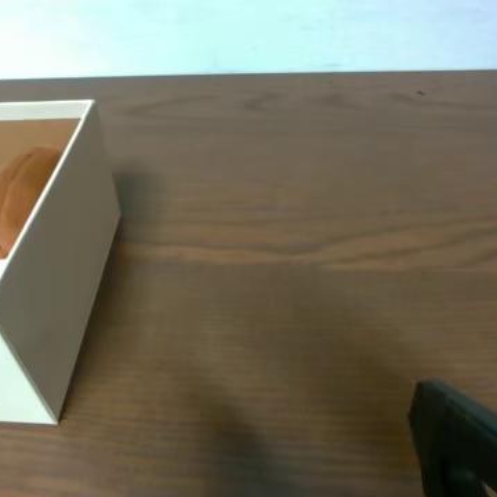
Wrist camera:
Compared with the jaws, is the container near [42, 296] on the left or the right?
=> Left, judging by the image.
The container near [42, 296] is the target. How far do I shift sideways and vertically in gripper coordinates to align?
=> The gripper should go 3.1 inches to the left and 1.9 inches down.
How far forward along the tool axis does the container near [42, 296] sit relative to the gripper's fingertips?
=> Roughly 5.0 inches.
